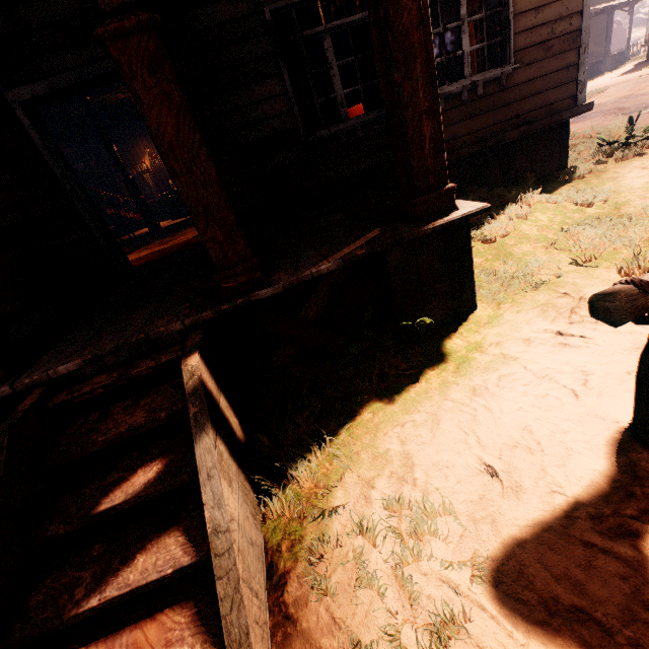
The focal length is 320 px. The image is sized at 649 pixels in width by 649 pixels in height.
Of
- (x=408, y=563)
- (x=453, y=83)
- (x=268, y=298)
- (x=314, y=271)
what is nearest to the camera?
(x=408, y=563)

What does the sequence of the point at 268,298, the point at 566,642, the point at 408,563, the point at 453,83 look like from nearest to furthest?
the point at 566,642, the point at 408,563, the point at 268,298, the point at 453,83

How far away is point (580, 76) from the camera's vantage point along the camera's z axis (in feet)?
17.1

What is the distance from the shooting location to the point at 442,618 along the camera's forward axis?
4.28 feet

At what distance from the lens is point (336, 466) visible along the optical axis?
6.80ft

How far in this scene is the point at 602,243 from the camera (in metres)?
3.34

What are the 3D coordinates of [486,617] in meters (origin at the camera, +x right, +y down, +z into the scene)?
(0.64, 1.16, 1.29)

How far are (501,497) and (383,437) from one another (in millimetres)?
733

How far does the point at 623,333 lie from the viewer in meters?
2.30

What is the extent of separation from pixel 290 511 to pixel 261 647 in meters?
0.60

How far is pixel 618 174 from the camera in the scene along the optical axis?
5.06 meters

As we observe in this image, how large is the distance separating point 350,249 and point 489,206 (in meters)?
1.14

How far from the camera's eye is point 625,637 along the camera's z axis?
114 centimetres

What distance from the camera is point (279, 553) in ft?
5.70

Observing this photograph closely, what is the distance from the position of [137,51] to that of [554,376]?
322cm

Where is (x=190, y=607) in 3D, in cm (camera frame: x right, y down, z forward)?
(-62, 131, 150)

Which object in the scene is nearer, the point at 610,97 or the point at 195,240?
the point at 195,240

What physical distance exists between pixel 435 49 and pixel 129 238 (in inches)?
425

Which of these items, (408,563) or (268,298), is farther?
(268,298)

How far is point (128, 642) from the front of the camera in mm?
1457

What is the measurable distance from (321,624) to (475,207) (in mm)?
2803

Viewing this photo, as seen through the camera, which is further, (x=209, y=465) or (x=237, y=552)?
(x=209, y=465)

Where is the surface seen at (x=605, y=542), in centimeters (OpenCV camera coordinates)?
(118, 91, 136)
